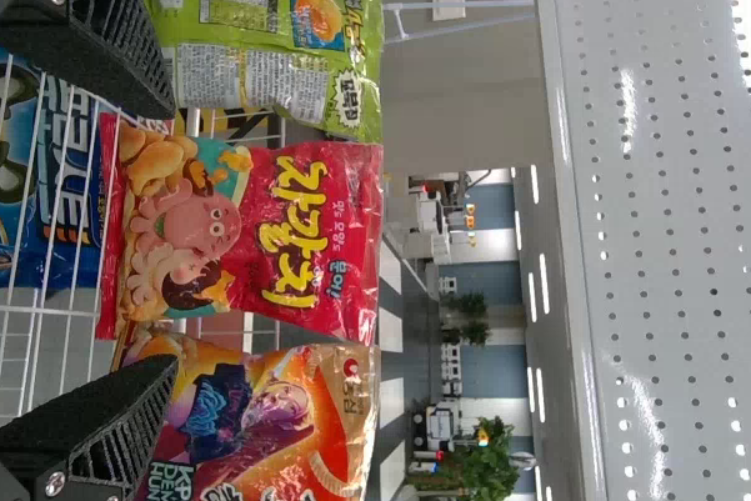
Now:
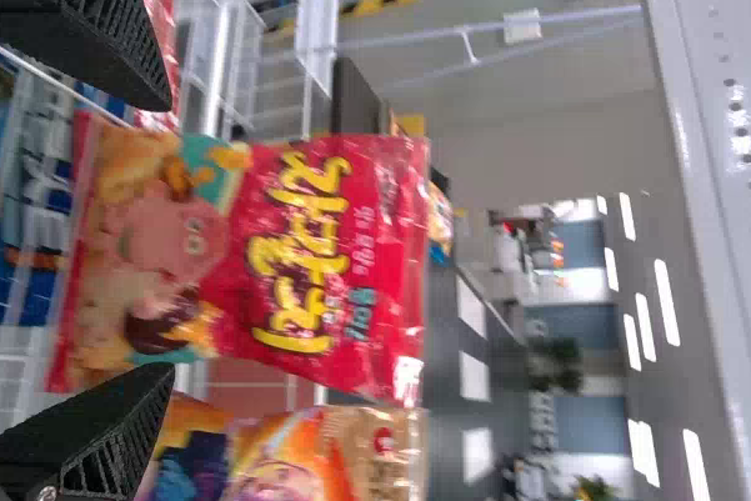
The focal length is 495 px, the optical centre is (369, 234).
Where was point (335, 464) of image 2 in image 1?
[319, 383]
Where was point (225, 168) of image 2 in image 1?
[235, 169]
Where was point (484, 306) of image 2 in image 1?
[401, 265]
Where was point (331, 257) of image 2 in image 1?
[316, 239]
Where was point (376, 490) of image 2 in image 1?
[348, 400]
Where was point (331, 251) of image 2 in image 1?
[315, 234]
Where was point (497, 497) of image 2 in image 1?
[409, 440]
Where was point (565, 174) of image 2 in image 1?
[481, 146]
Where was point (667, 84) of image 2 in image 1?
[552, 121]
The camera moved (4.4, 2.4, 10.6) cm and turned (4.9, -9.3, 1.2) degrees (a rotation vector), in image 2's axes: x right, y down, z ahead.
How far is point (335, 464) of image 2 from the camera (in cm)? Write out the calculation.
Same point in image 1: (319, 383)
Lens distortion: small
Corrected for the turn = (319, 383) rotated by (-4.9, 9.3, -1.2) degrees = (403, 430)
Disparity in x = 403 - 335 = 68 px
Pixels from centre = 403 - 369 = 34 px
Depth = (focal length * move right - pixels from centre * move ahead) / disparity = (495 * 4.4 - 34 * 10.6) / 68 = (2178 - 360.4) / 68 = 1817.6 / 68 = 26.7 cm
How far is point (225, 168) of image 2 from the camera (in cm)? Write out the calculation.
Same point in image 1: (235, 169)
Lens distortion: small
Corrected for the turn = (235, 169) rotated by (-4.9, 9.3, -1.2) degrees = (318, 215)
Disparity in x = 318 - 225 = 93 px
Pixels from centre = 318 - 369 = -51 px
Depth = (focal length * move right - pixels from centre * move ahead) / disparity = (495 * 4.4 - (-51) * 10.6) / 93 = (2178 - (-540.6)) / 93 = 2718.6 / 93 = 29.2 cm
